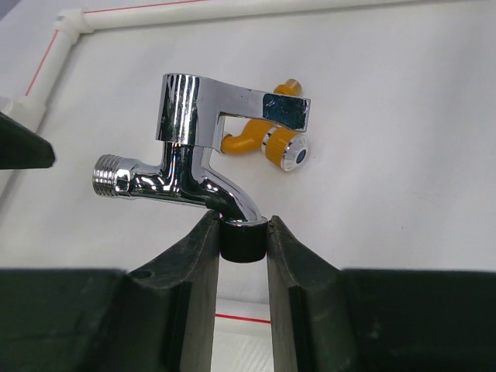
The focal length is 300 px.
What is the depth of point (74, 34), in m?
0.444
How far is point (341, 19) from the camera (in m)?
0.376
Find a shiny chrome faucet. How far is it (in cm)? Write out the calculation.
Position in the image: (195, 102)
Endpoints: (188, 204), (215, 80)
Apparent size = sqrt((215 - 188)^2 + (204 - 80)^2) = 127 px
Physical size: about 5.3 cm
Distance from the camera = focal length * physical size / apparent size = 300 * 5.3 / 127 = 12.5 cm
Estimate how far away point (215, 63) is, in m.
0.387
